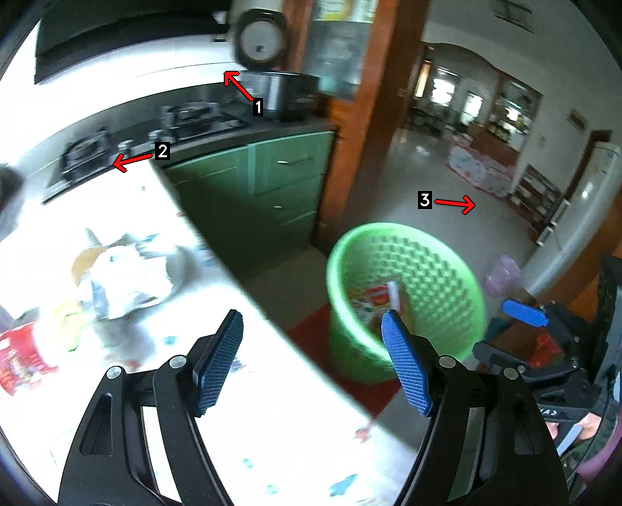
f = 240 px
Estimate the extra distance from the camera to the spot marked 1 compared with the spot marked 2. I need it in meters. 0.420 metres
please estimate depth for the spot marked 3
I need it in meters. 2.409 metres
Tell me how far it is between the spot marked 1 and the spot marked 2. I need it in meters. 0.763 metres
